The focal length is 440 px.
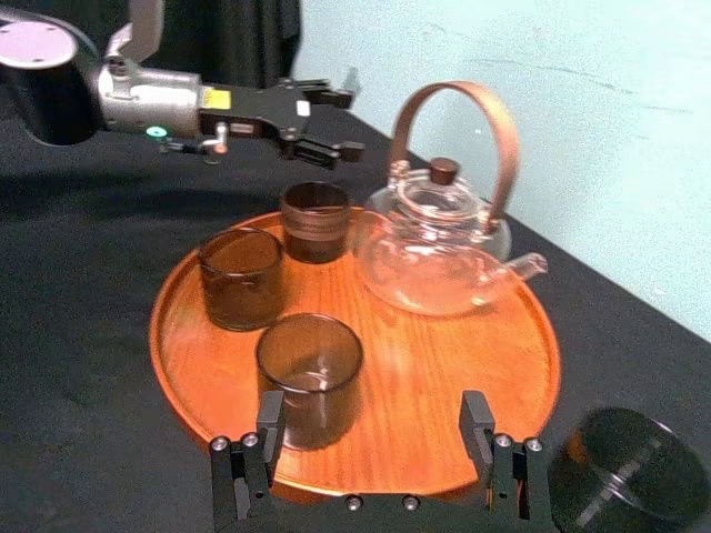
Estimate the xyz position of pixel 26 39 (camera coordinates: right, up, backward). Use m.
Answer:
(-0.249, 0.176, -0.326)

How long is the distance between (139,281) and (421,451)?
29.1cm

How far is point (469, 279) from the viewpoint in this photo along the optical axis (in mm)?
363

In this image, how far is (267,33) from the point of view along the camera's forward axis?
973 mm

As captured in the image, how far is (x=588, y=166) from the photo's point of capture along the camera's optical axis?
1.559 feet

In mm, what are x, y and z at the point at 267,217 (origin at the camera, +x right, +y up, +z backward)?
(-100, 62, -484)

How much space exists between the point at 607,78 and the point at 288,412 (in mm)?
442

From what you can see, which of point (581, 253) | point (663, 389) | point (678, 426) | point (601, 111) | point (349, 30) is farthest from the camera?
point (349, 30)

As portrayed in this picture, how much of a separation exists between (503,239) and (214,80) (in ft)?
3.04

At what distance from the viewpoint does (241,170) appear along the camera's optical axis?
61.5 centimetres

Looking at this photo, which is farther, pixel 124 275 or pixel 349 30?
pixel 349 30

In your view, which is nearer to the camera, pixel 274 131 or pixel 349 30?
pixel 274 131

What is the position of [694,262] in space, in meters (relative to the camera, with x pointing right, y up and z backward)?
(0.317, 0.010, -0.408)

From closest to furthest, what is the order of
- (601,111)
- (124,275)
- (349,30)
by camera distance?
(124,275) → (601,111) → (349,30)

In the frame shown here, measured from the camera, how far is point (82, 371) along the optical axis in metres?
0.32

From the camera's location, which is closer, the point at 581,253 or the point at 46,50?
the point at 46,50

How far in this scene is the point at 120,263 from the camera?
1.379 ft

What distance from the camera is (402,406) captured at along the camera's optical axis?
312mm

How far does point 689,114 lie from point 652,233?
0.11 m

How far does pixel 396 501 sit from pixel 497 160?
540 millimetres

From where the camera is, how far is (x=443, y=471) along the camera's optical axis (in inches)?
10.84

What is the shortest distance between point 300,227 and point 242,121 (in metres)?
0.11

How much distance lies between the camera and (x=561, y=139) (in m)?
0.50
